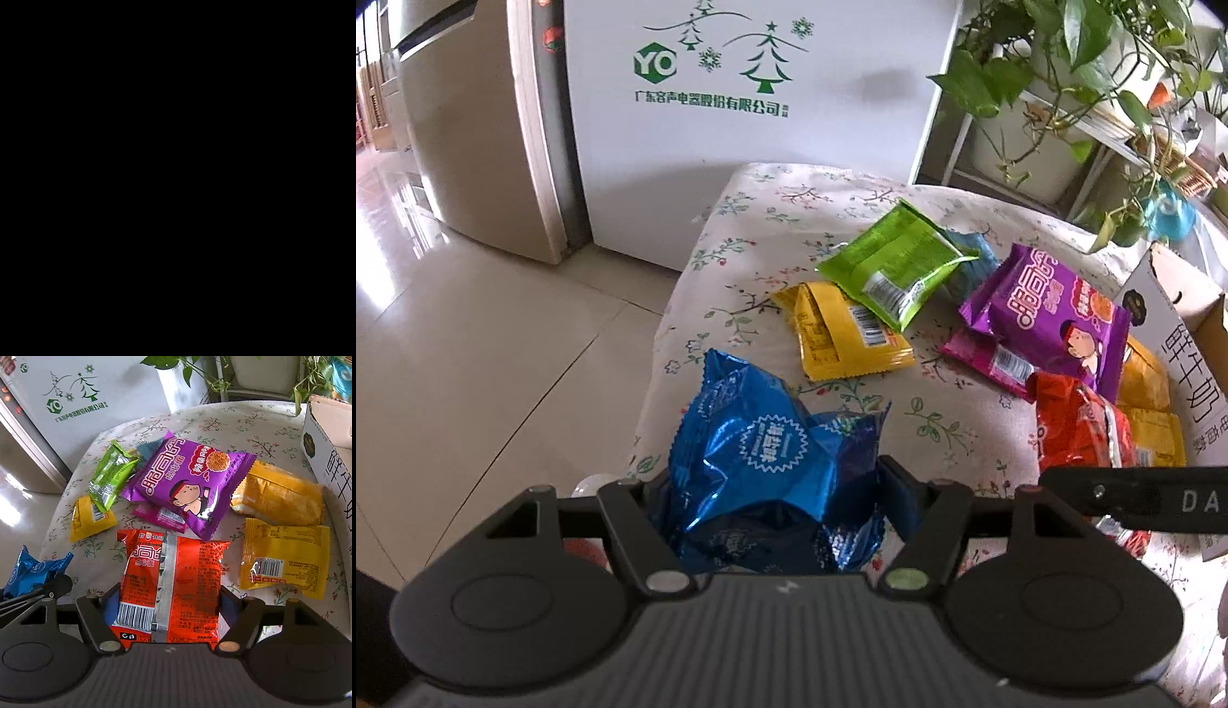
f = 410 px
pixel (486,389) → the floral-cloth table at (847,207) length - 57.9 cm
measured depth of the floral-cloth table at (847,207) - 36.7 cm
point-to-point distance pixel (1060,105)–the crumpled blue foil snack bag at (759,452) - 47.2 cm
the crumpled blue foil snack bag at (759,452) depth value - 11.1 cm
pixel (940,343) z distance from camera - 25.3 cm
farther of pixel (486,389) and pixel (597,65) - Pixel (486,389)
